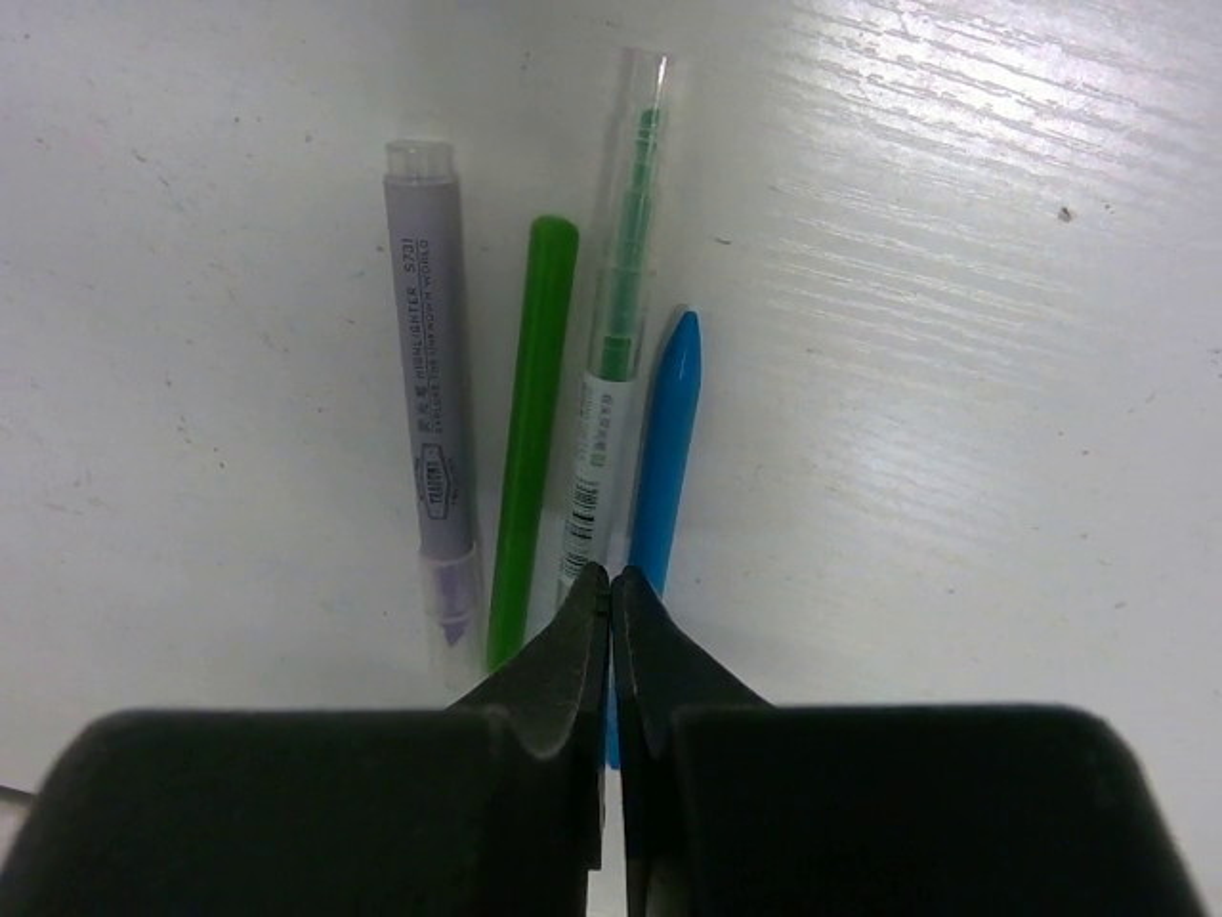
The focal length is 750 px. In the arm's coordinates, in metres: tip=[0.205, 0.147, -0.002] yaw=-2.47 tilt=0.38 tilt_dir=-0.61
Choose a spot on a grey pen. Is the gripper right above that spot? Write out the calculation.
Grey pen: at (422, 182)
Going straight down, the gripper lands at: (616, 551)
Error right in the picture ≈ -0.032 m
Error up in the picture ≈ 0.074 m
Picture right, in the arm's axes = (cos(yaw), sin(yaw)) = (cos(-2.47), sin(-2.47)) = (-0.783, -0.622)
Picture up, in the arm's axes = (-sin(yaw), cos(yaw)) = (0.622, -0.783)
Move = error right * picture right + error up * picture up = -0.032 * (-0.783, -0.622) + 0.074 * (0.622, -0.783) = (0.071, -0.038) m
Target = tip + move = (0.205, 0.147) + (0.071, -0.038) = (0.276, 0.109) m
Length of the move = sqrt(0.071^2 + (-0.038)^2) = 0.081 m
Lined up (within 0.02 m)? 0.081 >= 0.02, so no
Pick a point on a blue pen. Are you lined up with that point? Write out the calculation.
Blue pen: at (676, 381)
Going straight down, the gripper lands at: (616, 551)
Error right in the picture ≈ 0.011 m
Error up in the picture ≈ 0.040 m
Picture right, in the arm's axes = (cos(yaw), sin(yaw)) = (cos(-2.47), sin(-2.47)) = (-0.783, -0.622)
Picture up, in the arm's axes = (-sin(yaw), cos(yaw)) = (0.622, -0.783)
Move = error right * picture right + error up * picture up = 0.011 * (-0.783, -0.622) + 0.040 * (0.622, -0.783) = (0.016, -0.038) m
Target = tip + move = (0.205, 0.147) + (0.016, -0.038) = (0.221, 0.109) m
Length of the move = sqrt(0.016^2 + (-0.038)^2) = 0.041 m
Lined up (within 0.02 m)? 0.041 >= 0.02, so no
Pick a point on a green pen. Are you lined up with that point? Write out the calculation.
Green pen: at (554, 237)
Going straight down, the gripper lands at: (616, 551)
Error right in the picture ≈ -0.010 m
Error up in the picture ≈ 0.064 m
Picture right, in the arm's axes = (cos(yaw), sin(yaw)) = (cos(-2.47), sin(-2.47)) = (-0.783, -0.622)
Picture up, in the arm's axes = (-sin(yaw), cos(yaw)) = (0.622, -0.783)
Move = error right * picture right + error up * picture up = -0.010 * (-0.783, -0.622) + 0.064 * (0.622, -0.783) = (0.048, -0.044) m
Target = tip + move = (0.205, 0.147) + (0.048, -0.044) = (0.253, 0.103) m
Length of the move = sqrt(0.048^2 + (-0.044)^2) = 0.065 m
Lined up (within 0.02 m)? 0.065 >= 0.02, so no
